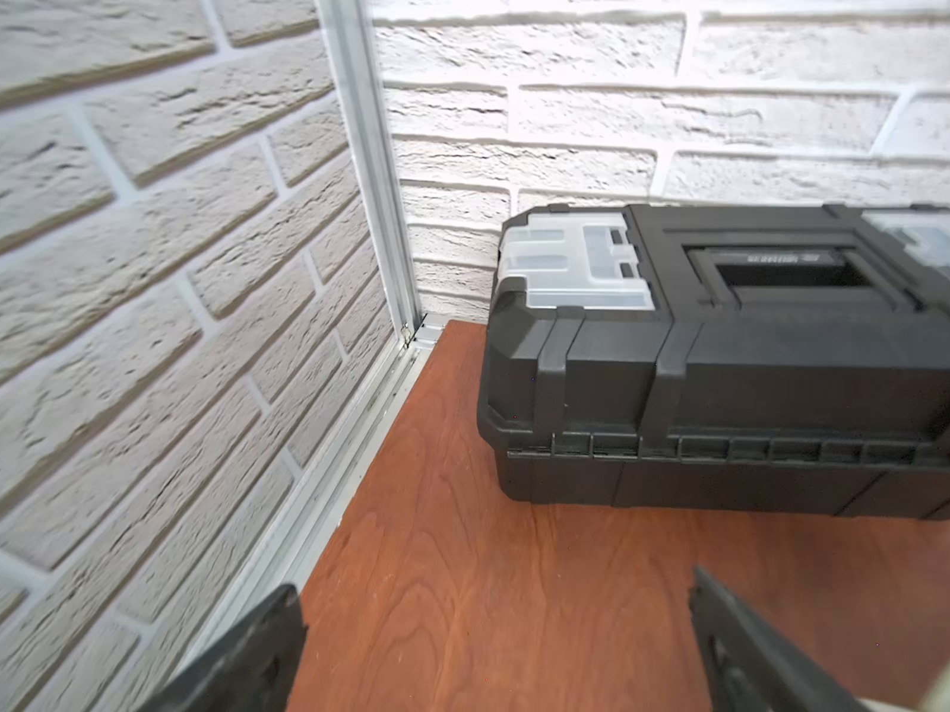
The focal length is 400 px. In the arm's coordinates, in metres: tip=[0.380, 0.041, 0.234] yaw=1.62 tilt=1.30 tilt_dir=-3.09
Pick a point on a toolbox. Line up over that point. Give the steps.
Toolbox: pixel (740, 370)
Spot straight below the gripper: below the image
Offset right in the image ≈ 0.139 m
Offset up in the image ≈ 0.134 m
Image right, in the arm's axes = (cos(yaw), sin(yaw)) = (cos(1.62), sin(1.62)) = (-0.049, 0.999)
Image up, in the arm's axes = (-sin(yaw), cos(yaw)) = (-0.999, -0.049)
Move = offset right × image right + offset up × image up = 0.139 × (-0.049, 0.999) + 0.134 × (-0.999, -0.049) = (-0.141, 0.132) m
New position = tip + move = (0.380, 0.041) + (-0.141, 0.132) = (0.239, 0.173) m
Distance to move = √((-0.141)² + 0.132²) = 0.193 m
Lined up before moving (within 0.02 m)? 0.193 ≥ 0.02, so no
